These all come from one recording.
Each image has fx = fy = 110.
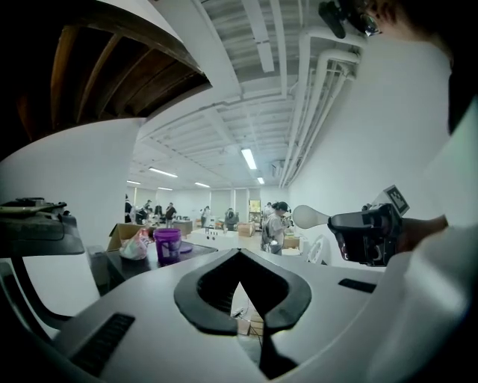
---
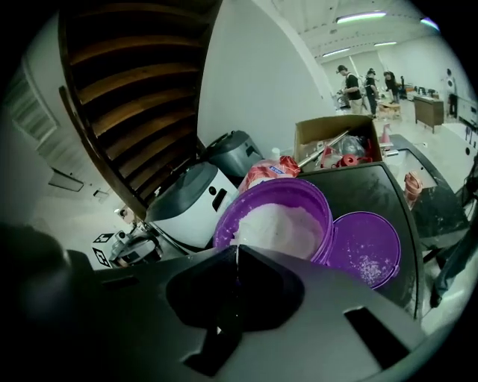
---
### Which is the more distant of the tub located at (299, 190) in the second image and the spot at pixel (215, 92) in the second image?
The spot at pixel (215, 92) in the second image.

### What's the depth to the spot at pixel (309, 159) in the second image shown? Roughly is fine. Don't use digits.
Fifty-seven centimetres.

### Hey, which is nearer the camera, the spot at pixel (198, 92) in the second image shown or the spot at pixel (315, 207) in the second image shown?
The spot at pixel (315, 207) in the second image shown.

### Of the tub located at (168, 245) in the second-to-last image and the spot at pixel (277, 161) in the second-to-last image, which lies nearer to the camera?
The tub located at (168, 245) in the second-to-last image.

